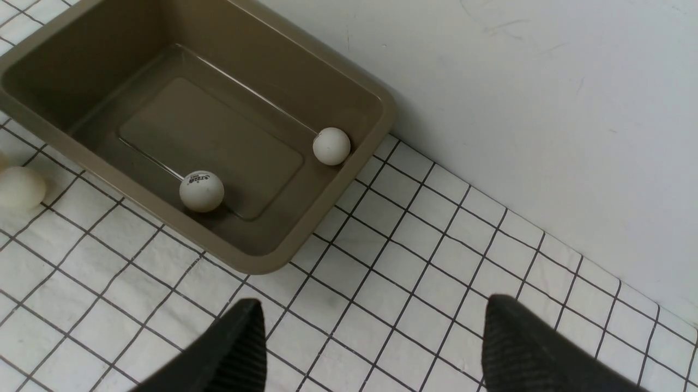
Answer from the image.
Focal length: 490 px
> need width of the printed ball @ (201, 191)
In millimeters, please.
Approximately 41 mm.
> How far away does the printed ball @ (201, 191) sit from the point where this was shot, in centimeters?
Approximately 46.3 cm.
